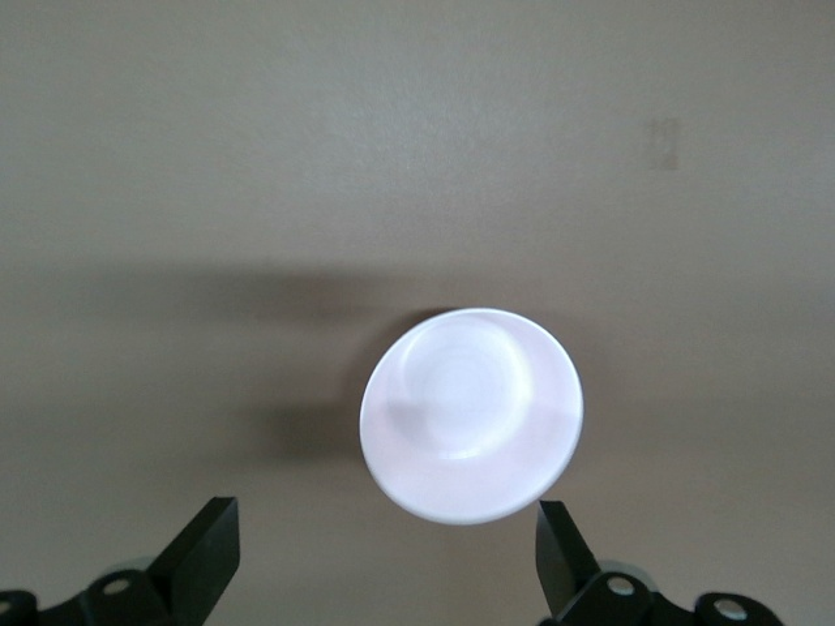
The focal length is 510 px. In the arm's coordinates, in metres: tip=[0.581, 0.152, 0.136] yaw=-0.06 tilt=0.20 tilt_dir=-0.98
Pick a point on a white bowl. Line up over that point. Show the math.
White bowl: at (471, 414)
Where the gripper would land: (375, 366)
Offset right in the image: about 0.057 m
Offset up in the image: about -0.033 m
Image right, in the arm's axes = (cos(yaw), sin(yaw)) = (cos(-0.06), sin(-0.06)) = (0.998, -0.060)
Image up, in the arm's axes = (-sin(yaw), cos(yaw)) = (0.060, 0.998)
Move = offset right * image right + offset up * image up = 0.057 * (0.998, -0.060) + (-0.033) * (0.060, 0.998) = (0.055, -0.036) m
Goal = tip + move = (0.581, 0.152) + (0.055, -0.036) = (0.636, 0.116) m
Length of the move = sqrt(0.055^2 + (-0.036)^2) = 0.066 m
Lined up already (within 0.02 m)? 0.066 >= 0.02, so no
